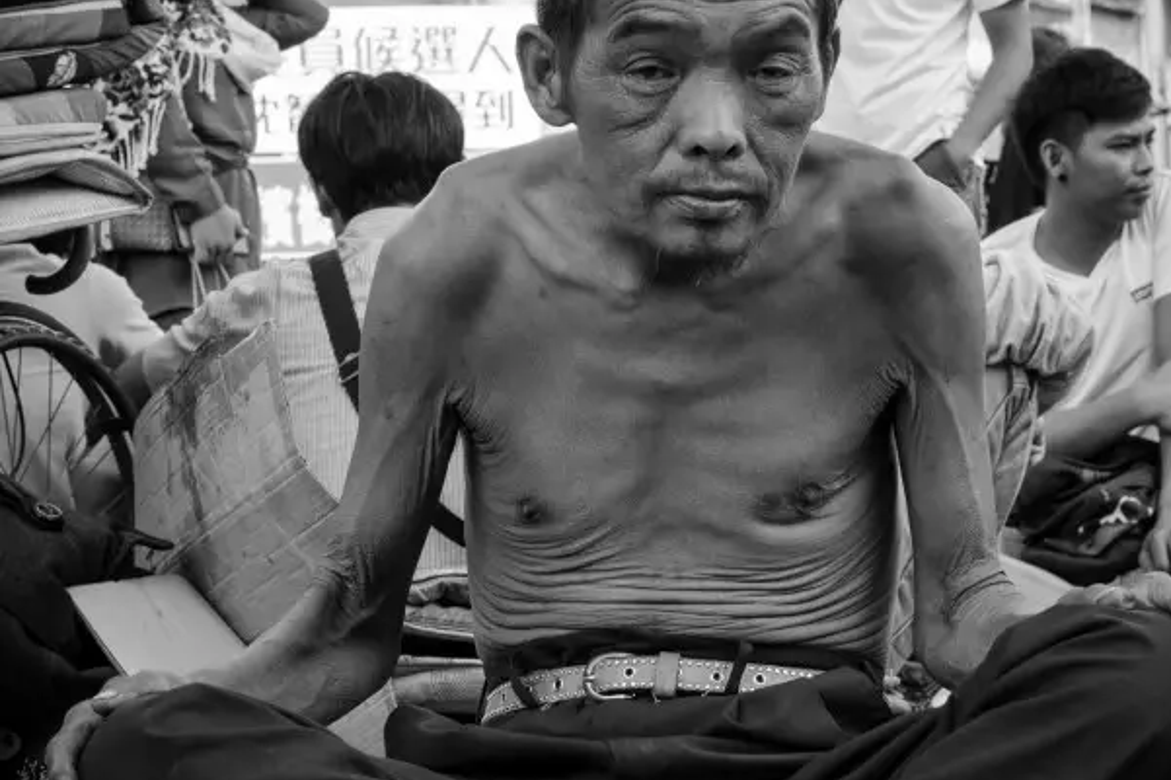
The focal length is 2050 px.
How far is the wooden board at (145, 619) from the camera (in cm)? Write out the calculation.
Endpoints: (68, 588), (243, 649)
Actual size ≈ 30.5 cm
Size in the image = √((243 - 68)² + (649 - 588)²) = 185 px
Depth = focal length × actual size / size in the image = 2050 × 30.5 / 185 = 338.0 cm
